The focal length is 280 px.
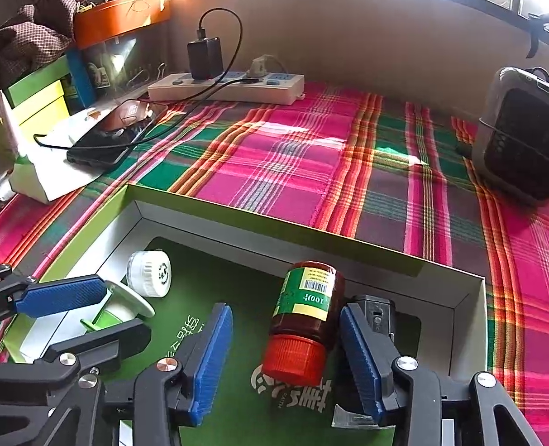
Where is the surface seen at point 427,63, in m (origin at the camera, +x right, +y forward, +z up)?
(0.236, 0.336, 0.256)

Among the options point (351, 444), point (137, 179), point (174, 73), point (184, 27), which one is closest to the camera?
point (351, 444)

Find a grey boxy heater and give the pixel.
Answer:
[527,145]

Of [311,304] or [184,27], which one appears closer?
[311,304]

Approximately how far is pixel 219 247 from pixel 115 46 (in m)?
0.508

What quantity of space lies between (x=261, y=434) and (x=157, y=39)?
680 mm

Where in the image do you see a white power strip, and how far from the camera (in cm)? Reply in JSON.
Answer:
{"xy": [226, 88], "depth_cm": 35.9}

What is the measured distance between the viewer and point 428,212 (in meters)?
0.202

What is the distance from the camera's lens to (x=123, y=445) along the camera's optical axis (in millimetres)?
91

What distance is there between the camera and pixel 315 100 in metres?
0.361

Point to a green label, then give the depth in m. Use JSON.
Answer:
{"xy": [293, 293], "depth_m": 0.120}

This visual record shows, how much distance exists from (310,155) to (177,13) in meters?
0.506

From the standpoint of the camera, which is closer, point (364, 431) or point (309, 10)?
point (364, 431)

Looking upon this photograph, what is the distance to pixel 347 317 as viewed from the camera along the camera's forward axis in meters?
0.104

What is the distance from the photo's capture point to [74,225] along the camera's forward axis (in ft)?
0.683

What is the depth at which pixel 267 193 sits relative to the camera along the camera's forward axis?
0.719ft

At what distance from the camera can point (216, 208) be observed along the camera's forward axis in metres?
0.162

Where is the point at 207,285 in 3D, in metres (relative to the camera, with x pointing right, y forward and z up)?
(-0.041, 0.160, -0.037)

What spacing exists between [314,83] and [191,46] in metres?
0.209

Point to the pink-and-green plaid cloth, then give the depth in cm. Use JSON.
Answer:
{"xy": [285, 162], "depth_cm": 25.1}

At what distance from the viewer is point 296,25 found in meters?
0.395
